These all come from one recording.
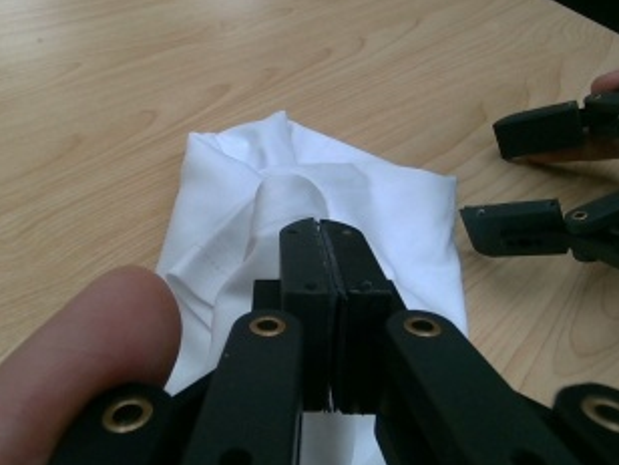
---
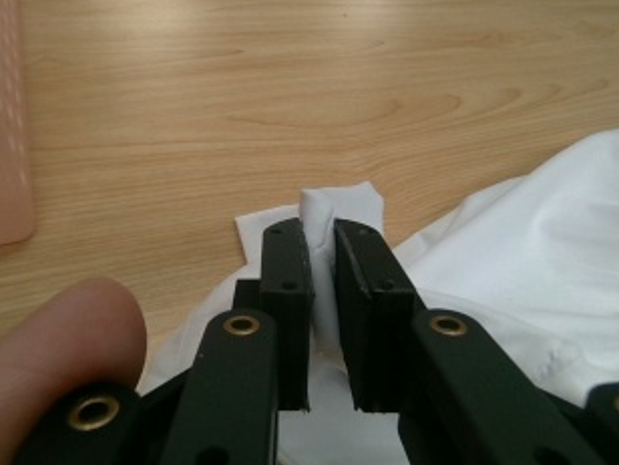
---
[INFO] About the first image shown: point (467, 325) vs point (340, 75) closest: point (467, 325)
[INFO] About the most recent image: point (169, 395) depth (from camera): 66 mm
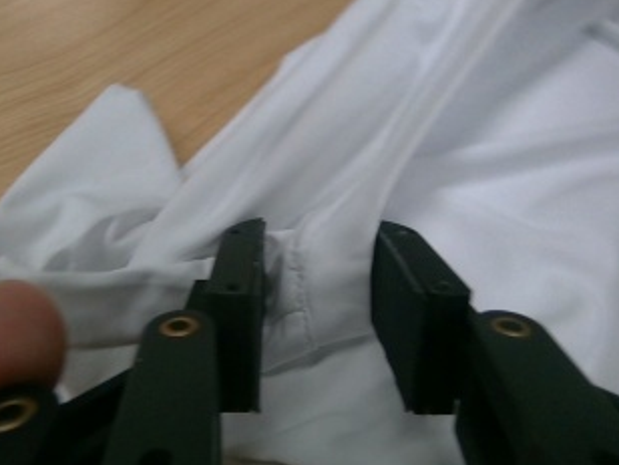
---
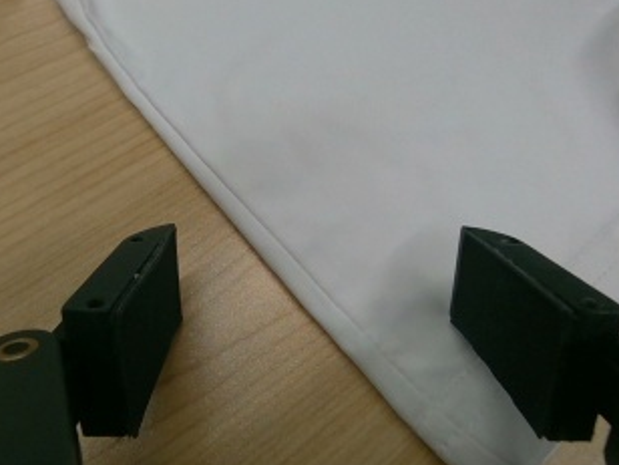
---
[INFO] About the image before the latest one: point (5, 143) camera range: 139 mm
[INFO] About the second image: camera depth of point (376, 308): 78 mm
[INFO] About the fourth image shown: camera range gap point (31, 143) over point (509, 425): 25 mm
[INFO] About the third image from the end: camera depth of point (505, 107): 270 mm
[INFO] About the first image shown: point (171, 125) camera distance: 236 mm
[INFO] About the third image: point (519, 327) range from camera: 71 mm
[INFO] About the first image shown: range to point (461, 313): 188 mm
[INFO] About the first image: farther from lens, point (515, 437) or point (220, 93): point (220, 93)
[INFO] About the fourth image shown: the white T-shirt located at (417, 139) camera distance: 136 mm
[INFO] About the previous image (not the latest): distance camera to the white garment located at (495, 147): 126 mm
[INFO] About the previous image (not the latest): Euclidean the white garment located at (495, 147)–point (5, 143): 156 mm
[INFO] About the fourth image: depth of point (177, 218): 118 mm
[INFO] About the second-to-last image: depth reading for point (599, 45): 159 mm
